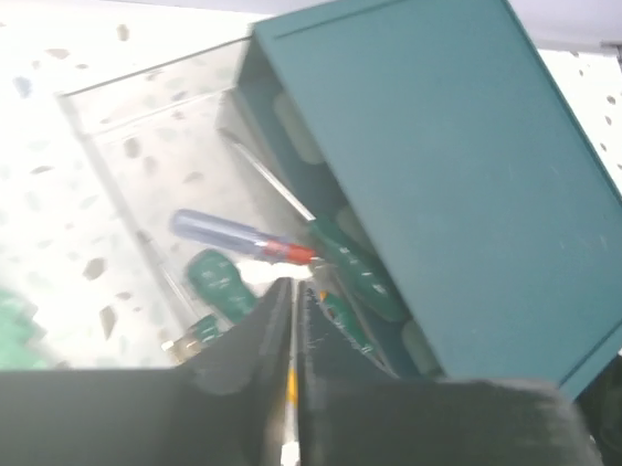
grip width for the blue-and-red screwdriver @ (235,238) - 2.1 centimeters
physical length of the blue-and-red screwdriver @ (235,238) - 10.4 centimeters
